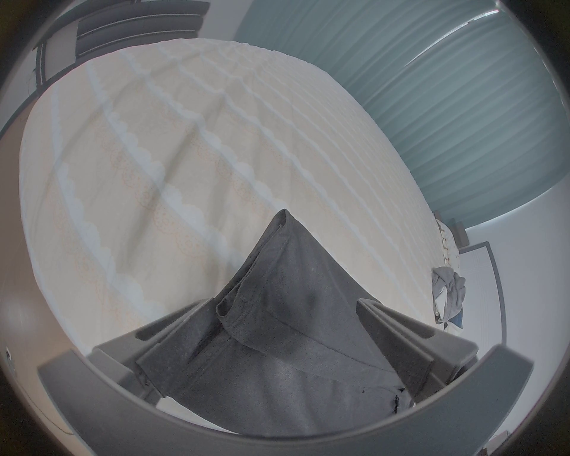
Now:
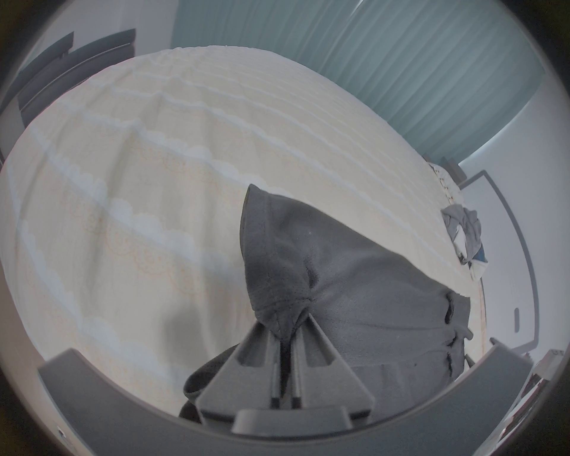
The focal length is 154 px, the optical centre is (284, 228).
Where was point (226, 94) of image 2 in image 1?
[278, 115]
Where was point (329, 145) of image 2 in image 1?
[348, 189]
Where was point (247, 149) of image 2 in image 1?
[283, 177]
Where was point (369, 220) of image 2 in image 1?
[360, 262]
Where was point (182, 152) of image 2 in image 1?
[232, 163]
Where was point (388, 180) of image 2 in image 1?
[389, 231]
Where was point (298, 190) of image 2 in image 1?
[312, 223]
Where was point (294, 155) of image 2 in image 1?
[317, 191]
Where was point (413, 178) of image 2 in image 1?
[415, 234]
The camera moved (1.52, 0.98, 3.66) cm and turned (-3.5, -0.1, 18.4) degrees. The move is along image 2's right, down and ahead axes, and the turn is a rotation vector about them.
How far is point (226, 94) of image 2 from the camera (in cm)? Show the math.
Same point in image 1: (278, 115)
Lens distortion: too large to triangulate
Depth by eye ≈ 18.3 cm
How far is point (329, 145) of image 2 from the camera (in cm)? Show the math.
Same point in image 1: (348, 189)
Lens distortion: too large to triangulate
Depth by eye ≈ 22.3 cm
